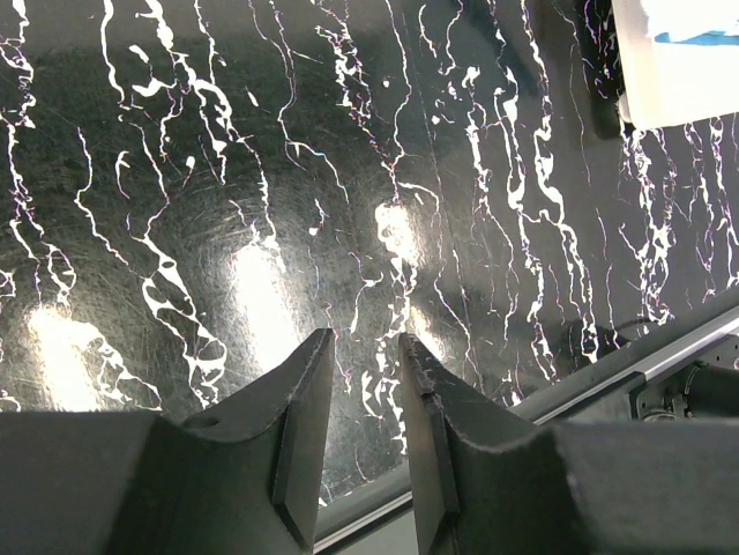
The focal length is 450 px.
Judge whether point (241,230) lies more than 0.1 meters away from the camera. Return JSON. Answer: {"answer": true}
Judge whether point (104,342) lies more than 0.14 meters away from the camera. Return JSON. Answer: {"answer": true}
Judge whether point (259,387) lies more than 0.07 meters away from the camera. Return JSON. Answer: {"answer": true}
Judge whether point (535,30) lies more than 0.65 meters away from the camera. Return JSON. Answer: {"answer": false}
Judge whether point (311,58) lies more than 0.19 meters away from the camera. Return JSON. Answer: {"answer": true}
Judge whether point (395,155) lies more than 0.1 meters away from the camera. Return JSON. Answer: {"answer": true}
